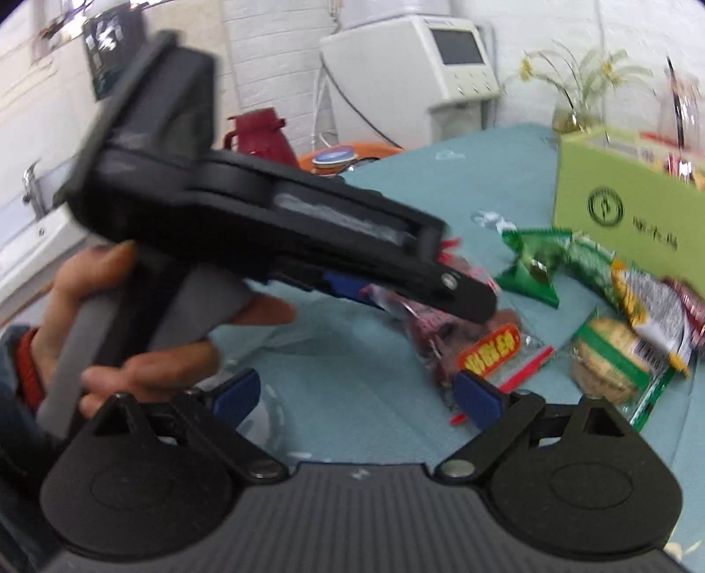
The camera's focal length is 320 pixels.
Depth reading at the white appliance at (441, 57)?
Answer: 57.2 centimeters
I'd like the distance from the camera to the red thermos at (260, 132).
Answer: 51.8 centimeters
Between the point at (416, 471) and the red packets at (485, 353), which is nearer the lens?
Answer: the point at (416, 471)
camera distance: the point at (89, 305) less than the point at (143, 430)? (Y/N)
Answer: N
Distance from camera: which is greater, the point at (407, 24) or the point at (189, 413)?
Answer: the point at (407, 24)
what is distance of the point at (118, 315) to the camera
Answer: 10.0 centimeters
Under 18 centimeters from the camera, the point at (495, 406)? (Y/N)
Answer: Y
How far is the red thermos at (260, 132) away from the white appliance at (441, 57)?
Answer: 42.0 centimeters
